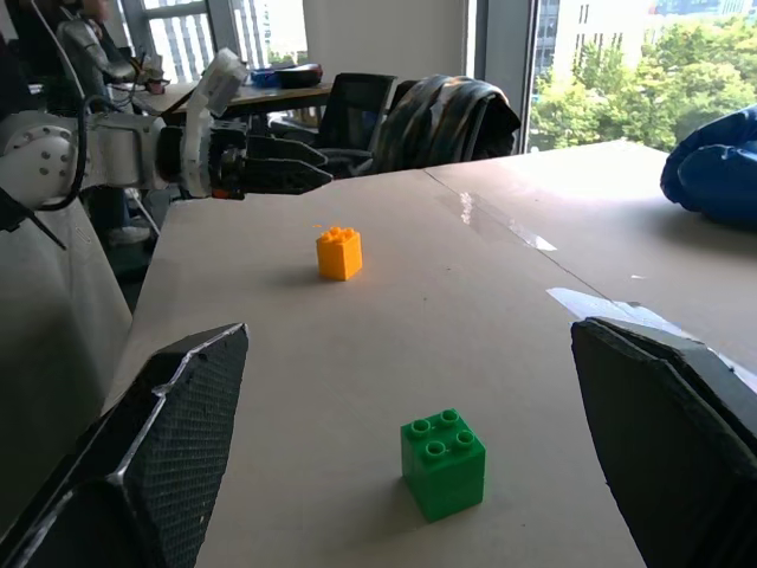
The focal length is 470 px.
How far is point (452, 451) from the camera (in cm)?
21.7
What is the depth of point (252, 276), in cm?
47.2
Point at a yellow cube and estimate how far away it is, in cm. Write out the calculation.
Pixel: (340, 253)
Edges: (339, 227), (339, 279)
Apparent size = 279 - 227 = 52 px
Actual size: about 4.9 cm
Distance = focal length * actual size / apparent size = 470 * 4.9 / 52 = 44.3 cm
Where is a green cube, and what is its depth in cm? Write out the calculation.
Pixel: (442, 452)
Edges: (427, 418), (463, 509)
Apparent size = sqrt((463 - 427)^2 + (509 - 418)^2) = 98 px
Actual size: about 4.8 cm
Distance = focal length * actual size / apparent size = 470 * 4.8 / 98 = 23.0 cm
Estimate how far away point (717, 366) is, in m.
0.07
